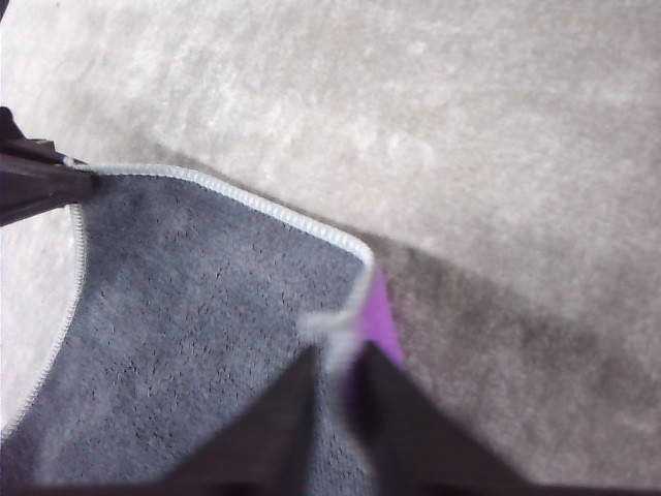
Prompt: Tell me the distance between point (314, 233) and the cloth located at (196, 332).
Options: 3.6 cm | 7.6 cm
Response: 7.6 cm

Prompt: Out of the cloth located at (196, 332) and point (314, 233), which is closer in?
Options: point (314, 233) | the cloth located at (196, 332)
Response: point (314, 233)

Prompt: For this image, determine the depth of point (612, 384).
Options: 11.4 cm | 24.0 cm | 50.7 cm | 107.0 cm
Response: 11.4 cm

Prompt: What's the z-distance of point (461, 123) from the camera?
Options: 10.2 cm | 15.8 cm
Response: 15.8 cm

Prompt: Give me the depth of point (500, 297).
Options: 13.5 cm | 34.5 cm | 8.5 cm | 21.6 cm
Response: 13.5 cm

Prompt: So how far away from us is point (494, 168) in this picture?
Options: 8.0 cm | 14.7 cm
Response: 14.7 cm

